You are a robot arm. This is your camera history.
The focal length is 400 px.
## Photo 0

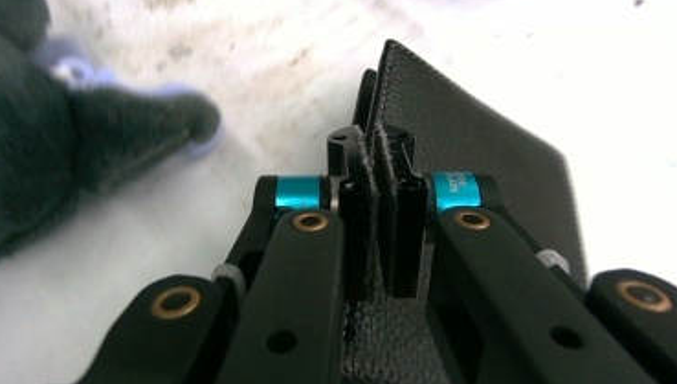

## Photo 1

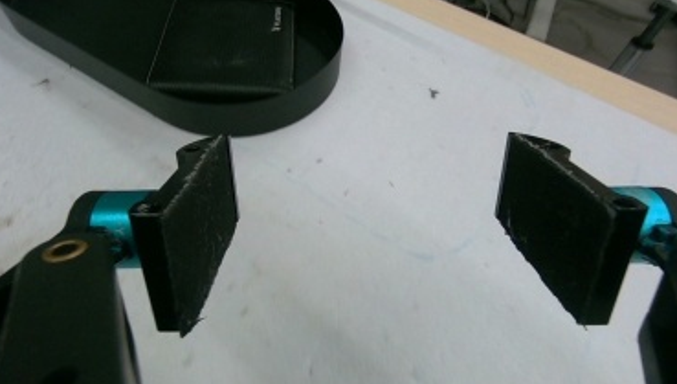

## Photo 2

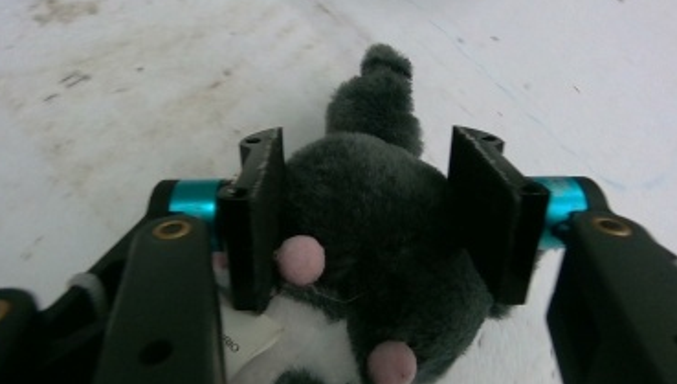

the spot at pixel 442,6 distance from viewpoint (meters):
0.191
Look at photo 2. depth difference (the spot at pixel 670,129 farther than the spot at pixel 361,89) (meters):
0.069
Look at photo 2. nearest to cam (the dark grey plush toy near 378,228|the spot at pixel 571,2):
dark grey plush toy near 378,228
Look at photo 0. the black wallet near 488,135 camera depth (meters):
0.157
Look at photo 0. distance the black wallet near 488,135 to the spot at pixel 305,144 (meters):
0.072
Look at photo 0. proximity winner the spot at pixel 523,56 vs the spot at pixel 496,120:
spot at pixel 496,120
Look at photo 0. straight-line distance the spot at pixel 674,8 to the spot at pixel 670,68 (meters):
0.066
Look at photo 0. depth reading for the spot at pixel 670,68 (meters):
0.233
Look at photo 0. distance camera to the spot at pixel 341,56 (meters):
0.176
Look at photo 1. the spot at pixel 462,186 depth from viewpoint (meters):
0.248
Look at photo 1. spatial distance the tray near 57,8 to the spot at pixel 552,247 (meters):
0.397
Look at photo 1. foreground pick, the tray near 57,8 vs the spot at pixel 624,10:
tray near 57,8
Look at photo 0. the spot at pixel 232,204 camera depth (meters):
0.138
